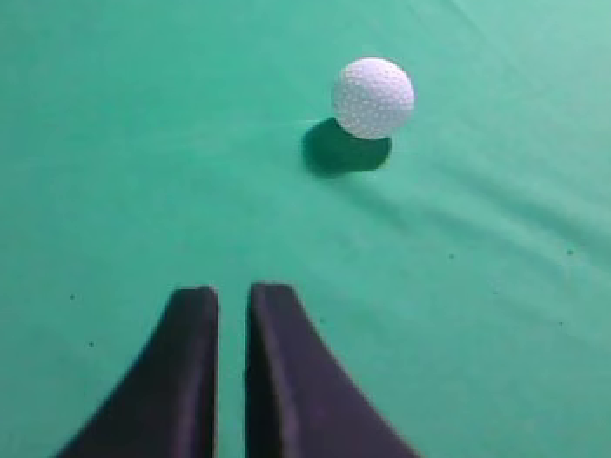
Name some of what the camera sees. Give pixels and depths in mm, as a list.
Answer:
- ball [375, 98]: 395 mm

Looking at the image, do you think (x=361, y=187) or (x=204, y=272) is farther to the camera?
(x=361, y=187)

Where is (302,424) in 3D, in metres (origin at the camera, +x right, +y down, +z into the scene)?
(0.000, 0.019, 0.086)

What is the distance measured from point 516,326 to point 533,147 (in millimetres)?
117

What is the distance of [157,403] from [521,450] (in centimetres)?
25.5

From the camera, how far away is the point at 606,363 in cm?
35.0

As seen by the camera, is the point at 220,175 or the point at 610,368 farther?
the point at 220,175

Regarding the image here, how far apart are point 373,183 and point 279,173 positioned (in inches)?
1.73

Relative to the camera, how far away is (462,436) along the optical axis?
1.049 ft

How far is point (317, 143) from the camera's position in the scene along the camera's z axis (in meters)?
0.42

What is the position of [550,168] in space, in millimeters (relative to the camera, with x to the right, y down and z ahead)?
(117, -30, 427)

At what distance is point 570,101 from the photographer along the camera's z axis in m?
0.47

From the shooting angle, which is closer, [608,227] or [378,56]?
[608,227]

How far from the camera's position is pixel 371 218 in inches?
15.31

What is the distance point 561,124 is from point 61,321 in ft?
0.89

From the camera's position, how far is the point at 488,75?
0.48 m

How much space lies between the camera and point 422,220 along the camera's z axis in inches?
15.41

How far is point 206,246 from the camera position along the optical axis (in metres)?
0.37
